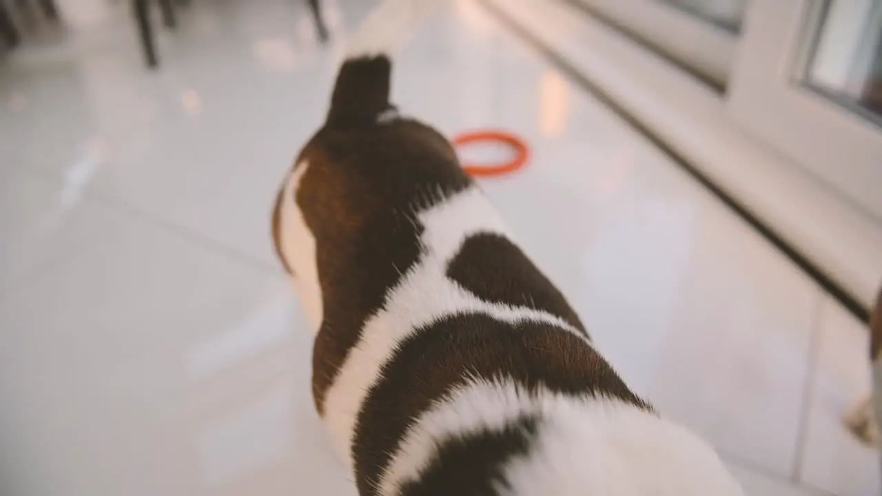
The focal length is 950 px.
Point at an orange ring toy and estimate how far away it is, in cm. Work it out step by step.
Position in the image: (494, 138)
Endpoints: (453, 143), (528, 157)
Size in the image = sqrt((528 - 453)^2 + (157 - 143)^2) = 76 px
Real size: about 12.5 cm
Distance = focal length * real size / size in the image = 950 * 12.5 / 76 = 156.2 cm
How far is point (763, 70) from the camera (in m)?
1.373
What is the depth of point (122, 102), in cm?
173.5
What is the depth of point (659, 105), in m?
1.558
